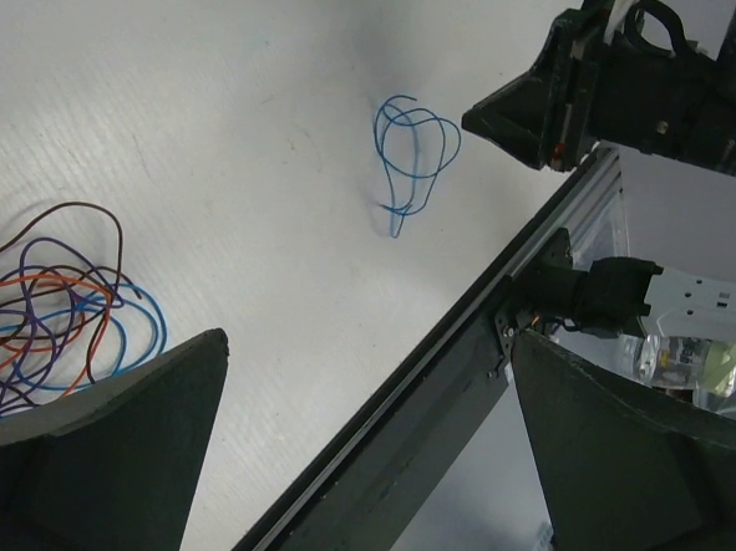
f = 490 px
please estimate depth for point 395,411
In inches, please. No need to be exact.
19 inches.
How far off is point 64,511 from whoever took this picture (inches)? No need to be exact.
3 inches.
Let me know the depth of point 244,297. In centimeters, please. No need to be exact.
34 centimeters.
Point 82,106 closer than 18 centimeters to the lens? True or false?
False.
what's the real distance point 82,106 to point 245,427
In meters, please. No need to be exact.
0.23 meters.
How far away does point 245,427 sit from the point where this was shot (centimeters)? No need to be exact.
36 centimeters.
